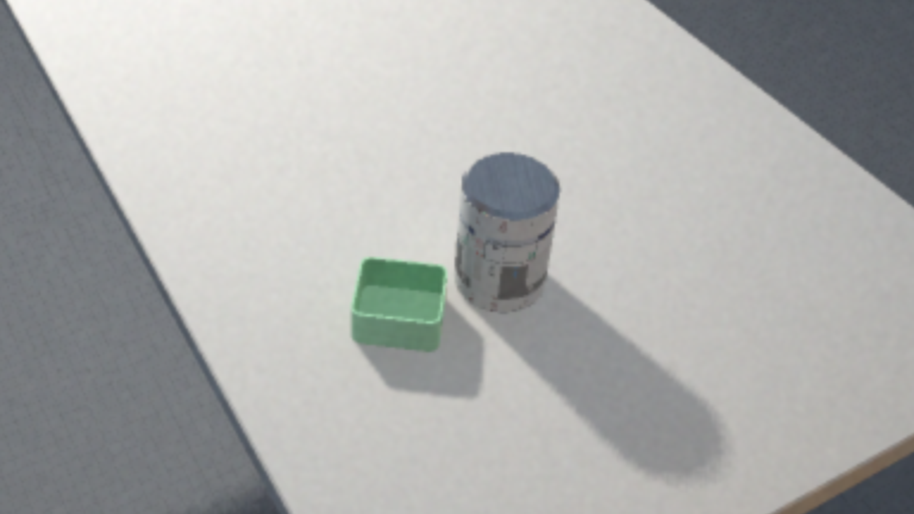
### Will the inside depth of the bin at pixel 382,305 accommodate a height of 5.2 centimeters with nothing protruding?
nope

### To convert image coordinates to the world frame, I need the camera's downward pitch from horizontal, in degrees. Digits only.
46

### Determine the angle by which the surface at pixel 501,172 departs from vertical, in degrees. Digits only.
90

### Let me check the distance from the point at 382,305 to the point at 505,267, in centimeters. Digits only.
10.8

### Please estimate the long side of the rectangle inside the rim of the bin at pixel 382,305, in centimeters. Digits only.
6.5

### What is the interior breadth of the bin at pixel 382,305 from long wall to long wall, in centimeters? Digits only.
5.8

